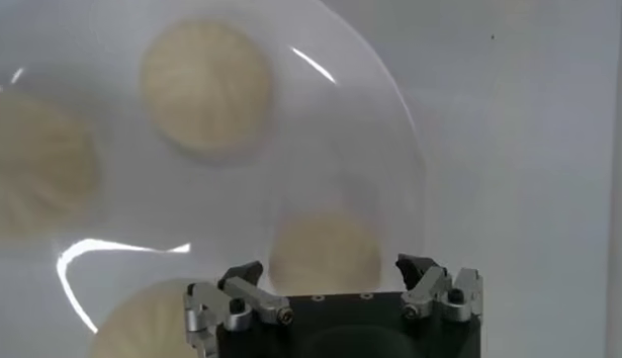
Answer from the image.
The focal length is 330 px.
Need depth of pixel (255, 138) from the camera. I need it in cm. Just the number. -> 24.2
Of pixel (152, 132) and pixel (352, 182), which is a longer way from the camera? -> pixel (352, 182)
Which is further into the scene, pixel (482, 20) or pixel (49, 181)? -> pixel (482, 20)
